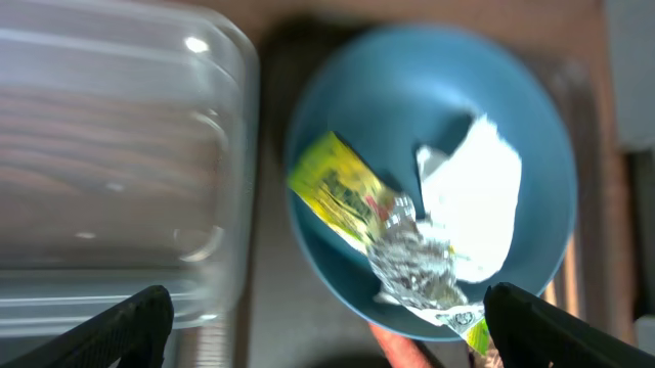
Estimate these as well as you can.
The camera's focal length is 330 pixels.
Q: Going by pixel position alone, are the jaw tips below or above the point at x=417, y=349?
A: above
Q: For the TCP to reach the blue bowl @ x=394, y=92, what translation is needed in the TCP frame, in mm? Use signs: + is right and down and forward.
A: [+50, -24, +189]
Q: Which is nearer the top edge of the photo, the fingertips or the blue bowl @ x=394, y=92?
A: the blue bowl @ x=394, y=92
